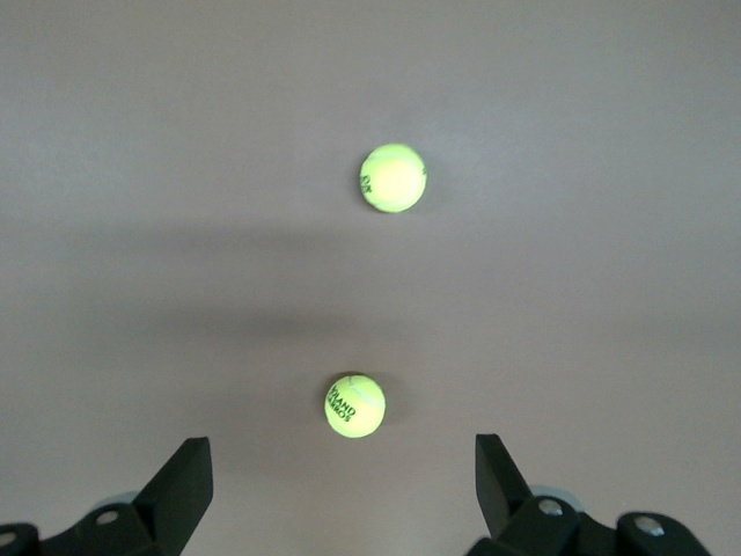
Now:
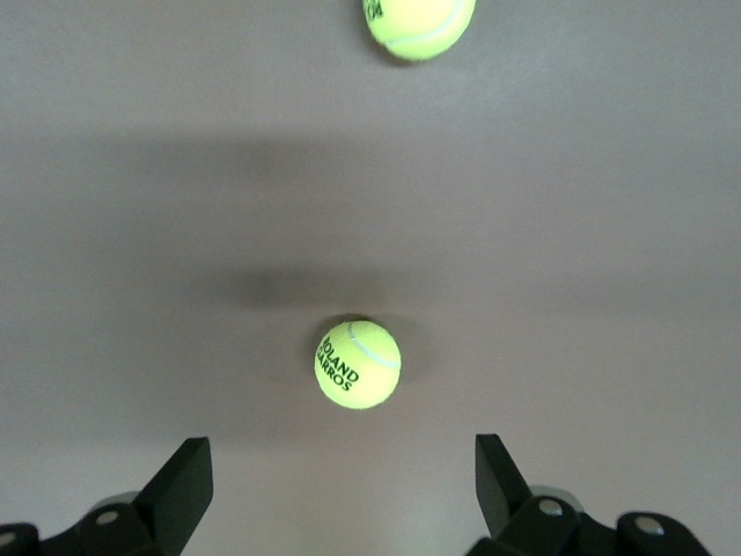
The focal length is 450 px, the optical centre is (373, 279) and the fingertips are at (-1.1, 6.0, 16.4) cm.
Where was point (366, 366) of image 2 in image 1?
[361, 405]
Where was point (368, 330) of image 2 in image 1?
[363, 380]
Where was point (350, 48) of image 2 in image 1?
[352, 202]
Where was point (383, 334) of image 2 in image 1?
[373, 383]
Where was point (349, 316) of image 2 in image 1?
[349, 373]
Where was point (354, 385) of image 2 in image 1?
[352, 418]
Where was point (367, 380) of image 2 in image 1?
[361, 415]
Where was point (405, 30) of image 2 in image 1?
[385, 199]
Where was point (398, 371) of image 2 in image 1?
[383, 410]
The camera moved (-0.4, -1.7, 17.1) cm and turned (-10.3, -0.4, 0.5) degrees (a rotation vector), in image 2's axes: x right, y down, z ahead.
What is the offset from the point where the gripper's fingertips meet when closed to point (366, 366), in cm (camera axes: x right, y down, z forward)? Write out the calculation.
Match in image 1: (361, 405)
Lens distortion: small
Corrected for the turn = (361, 405) rotated by (10.3, 0.4, -0.5) degrees = (365, 321)
Disparity in y = 321 − 366 = -45 px
Pixels from centre = 321 − 279 = 42 px
Depth = (focal length × move down − pixels from centre × move ahead) ÷ disparity = (450 × (-1.7) − 42 × 17.1) ÷ (-45) = (-765 − 718.2) ÷ (-45) = -1483.2 ÷ (-45) = 33.0 cm
Right of the camera = (x − centre x) × depth ÷ focal length = (366 − 373) × 33.0 ÷ 450 = -0.5 cm
Down from the camera = (y − centre y) × depth ÷ focal length = (366 − 279) × 33.0 ÷ 450 = 6.4 cm
From the fingertips = (right, down, depth) − fingertips = (-0.5, 6.4, 33.0) − (-1.1, 6.0, 16.4) = (0.6, 0.4, 16.6) cm
Would the fingertips close on that exact spot? no
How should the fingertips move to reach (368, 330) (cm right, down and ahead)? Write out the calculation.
Match in image 1: (363, 380)
Lens distortion: small
Corrected for the turn = (363, 380) rotated by (10.3, 0.4, -0.5) degrees = (367, 298)
Disparity in y = 298 − 330 = -32 px
Pixels from centre = 298 − 279 = 19 px
Depth = (focal length × move down − pixels from centre × move ahead) ÷ disparity = (450 × (-1.7) − 19 × 17.1) ÷ (-32) = (-765 − 324.9) ÷ (-32) = -1089.9 ÷ (-32) = 34.1 cm
Right of the camera = (x − centre x) × depth ÷ focal length = (368 − 373) × 34.1 ÷ 450 = -0.4 cm
Down from the camera = (y − centre y) × depth ÷ focal length = (330 − 279) × 34.1 ÷ 450 = 3.9 cm
From the fingertips = (right, down, depth) − fingertips = (-0.4, 3.9, 34.1) − (-1.1, 6.0, 16.4) = (0.7, -2.1, 17.7) cm
Would the fingertips close on that exact spot? no
